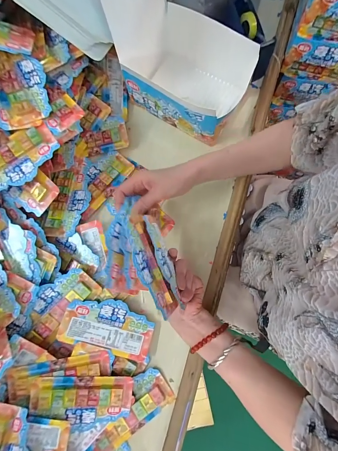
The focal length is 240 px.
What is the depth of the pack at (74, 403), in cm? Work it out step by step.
Edge pixels: (29, 401), (132, 400)
Actual span ≈ 15.6 cm
Apparent span = √((132 - 29)² + (401 - 400)²) = 103 px
Distance = focal length × actual span / apparent span = 240 × 15.6 / 103 = 36.3 cm
